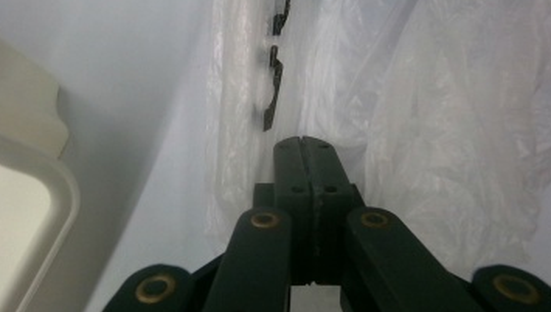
**Question:** Is the spot at pixel column 331, row 249 less than 6 inches out from the lens?
A. Yes
B. No
**Answer:** A. Yes

**Question:** Let me know the depth of the spot at pixel column 404, row 180.
A. 4.6 inches
B. 2.1 inches
C. 10.0 inches
D. 21.7 inches
**Answer:** A. 4.6 inches

**Question:** What's the distance to the spot at pixel column 312, row 69 from the camera position?
A. 4.8 inches
B. 10.1 inches
**Answer:** A. 4.8 inches

**Question:** What's the distance to the spot at pixel column 483, row 225 from the camera position?
A. 2.6 inches
B. 4.3 inches
**Answer:** B. 4.3 inches

**Question:** I'm trying to tell which is farther from the camera, the spot at pixel column 145, row 183 or the spot at pixel column 469, row 309.
A. the spot at pixel column 469, row 309
B. the spot at pixel column 145, row 183
**Answer:** B. the spot at pixel column 145, row 183

**Question:** What's the camera's distance to the spot at pixel column 90, row 59?
A. 15.6 inches
B. 9.0 inches
C. 5.1 inches
**Answer:** C. 5.1 inches

